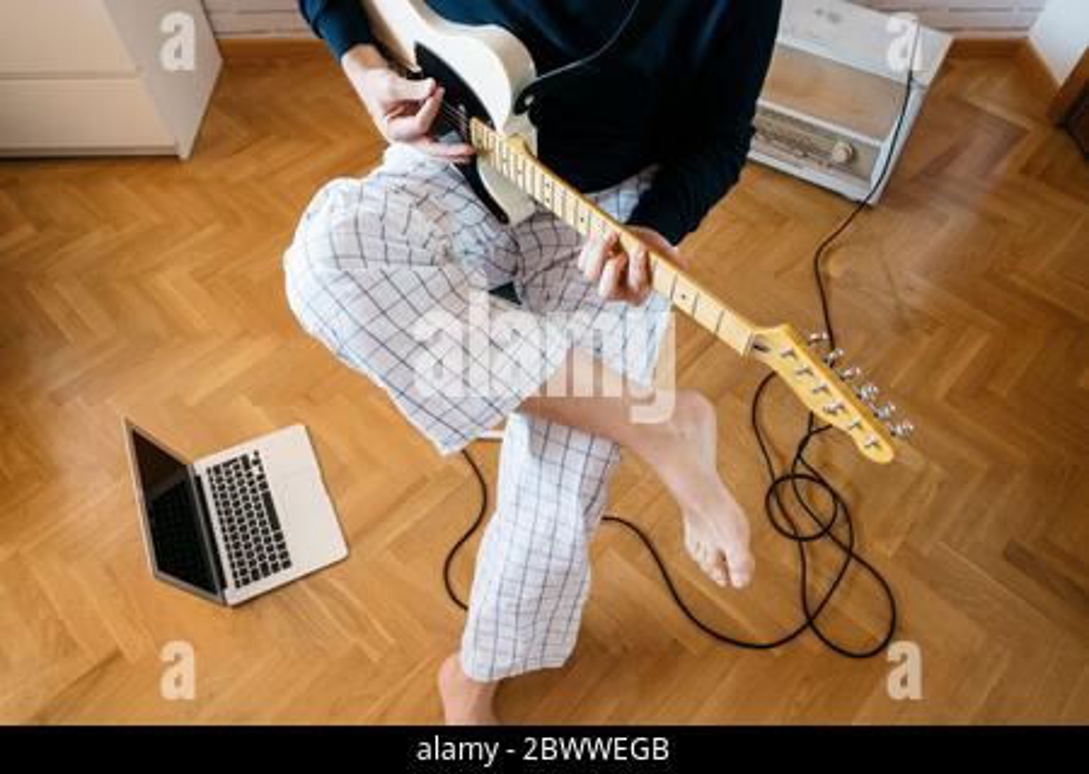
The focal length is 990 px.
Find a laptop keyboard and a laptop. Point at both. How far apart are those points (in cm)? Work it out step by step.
Laptop keyboard: at (248, 518), depth: about 214.2 cm
Laptop: at (233, 513), depth: about 214.2 cm
Gap across the image: about 3.3 cm
Depth gap = 214.2 - 214.2 = 0.0 cm
Total distance = sqrt(gap across the image^2 + depth gap^2) = sqrt(3.3^2 + 0.0^2) = 3.3 cm
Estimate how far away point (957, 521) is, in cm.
218.6
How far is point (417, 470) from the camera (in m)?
2.262
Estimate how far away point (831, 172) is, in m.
2.770
